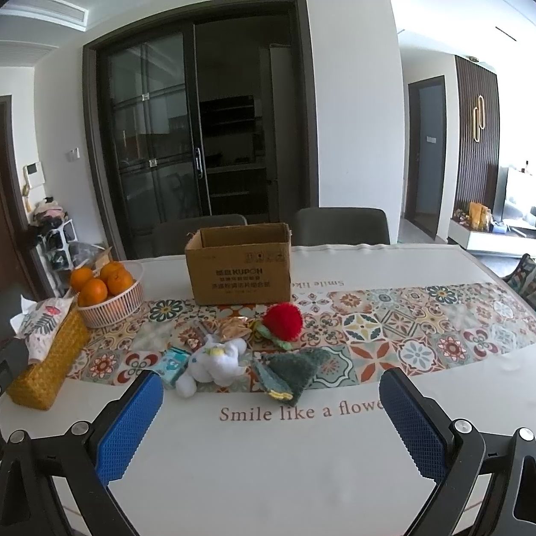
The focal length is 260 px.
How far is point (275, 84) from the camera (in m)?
1.364
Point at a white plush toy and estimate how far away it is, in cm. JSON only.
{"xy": [213, 364], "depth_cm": 40.3}
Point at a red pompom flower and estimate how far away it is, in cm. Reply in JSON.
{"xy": [283, 321], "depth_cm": 47.8}
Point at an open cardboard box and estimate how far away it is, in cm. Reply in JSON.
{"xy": [239, 264], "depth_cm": 56.2}
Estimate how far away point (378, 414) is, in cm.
35.7
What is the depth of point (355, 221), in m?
0.931
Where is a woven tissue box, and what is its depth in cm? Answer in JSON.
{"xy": [49, 358], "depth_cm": 38.6}
